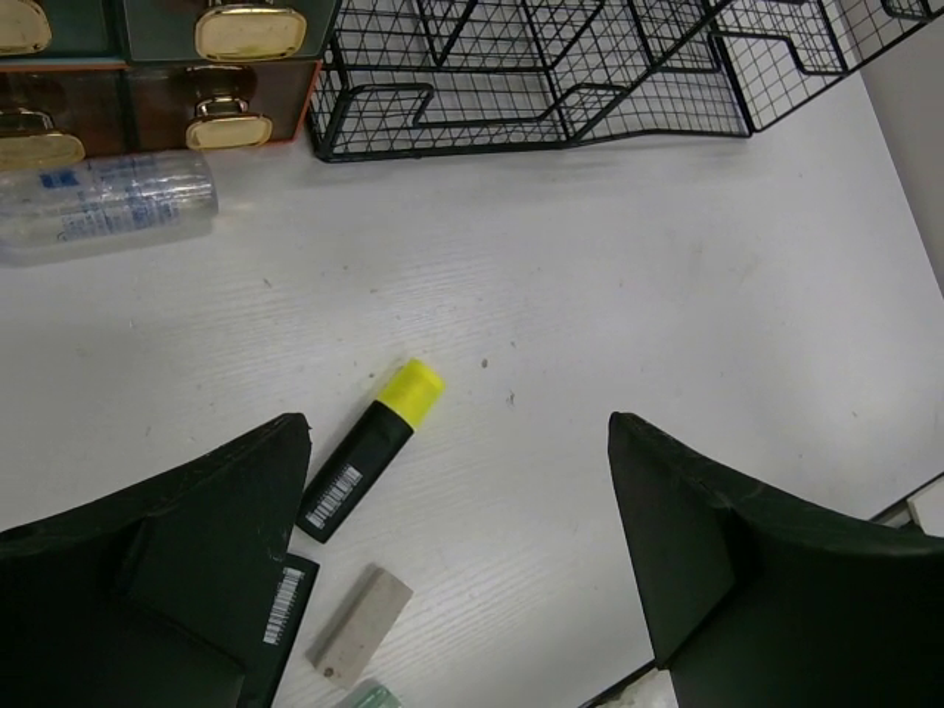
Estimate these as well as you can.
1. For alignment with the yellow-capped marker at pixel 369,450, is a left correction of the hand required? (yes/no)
yes
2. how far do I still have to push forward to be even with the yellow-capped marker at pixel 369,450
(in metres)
0.068
